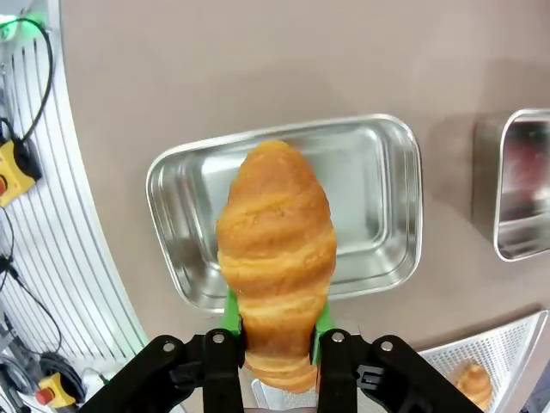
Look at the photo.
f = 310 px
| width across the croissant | 44 mm |
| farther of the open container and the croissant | the open container |
